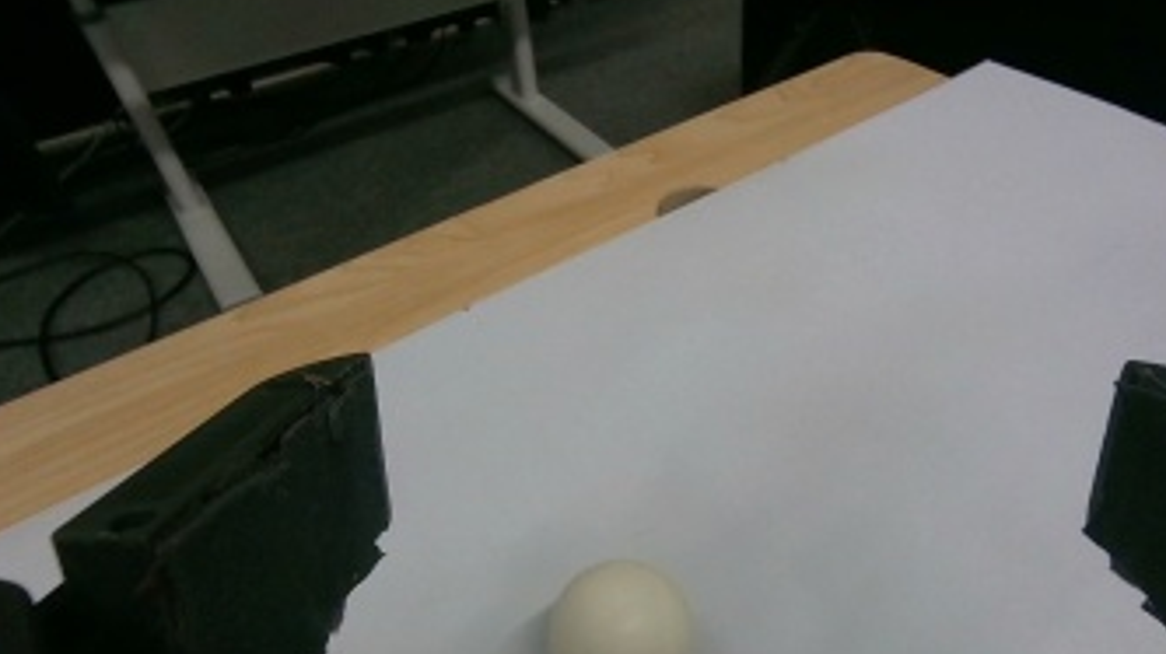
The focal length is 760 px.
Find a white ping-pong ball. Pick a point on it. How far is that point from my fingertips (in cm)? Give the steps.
Where the fingertips would meet: pixel (733, 416), depth ≈ 11.4 cm
White ping-pong ball: pixel (621, 613), depth ≈ 19.8 cm
Forward = object depth - fingertip depth = 19.8 - 11.4 = 8.4 cm
Right of the fingertips ≈ -2.2 cm
Down from the fingertips ≈ 5.7 cm
Distance = sqrt(forward^2 + right^2 + down^2) = sqrt(8.4^2 + (-2.2)^2 + 5.7^2) = 10.4 cm
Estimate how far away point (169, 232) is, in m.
1.467
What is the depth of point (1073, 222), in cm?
38.3
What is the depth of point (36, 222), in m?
1.490
